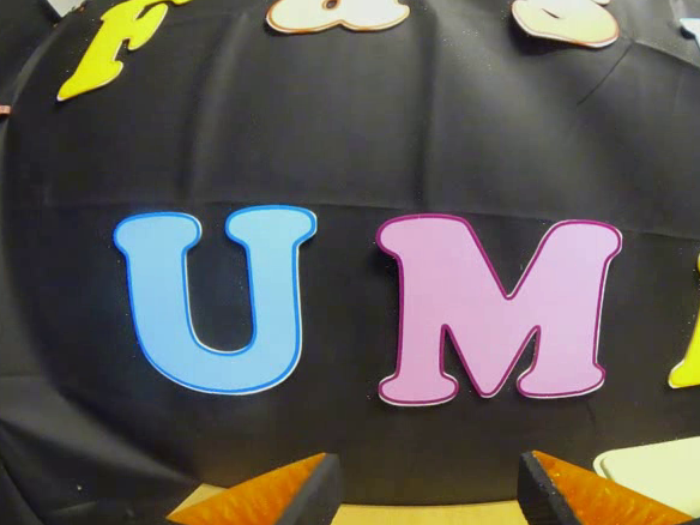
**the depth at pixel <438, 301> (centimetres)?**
48.3

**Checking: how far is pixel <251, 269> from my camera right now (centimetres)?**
51.2

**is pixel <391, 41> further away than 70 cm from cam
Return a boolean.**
false

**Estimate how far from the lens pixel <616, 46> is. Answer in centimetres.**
43.6

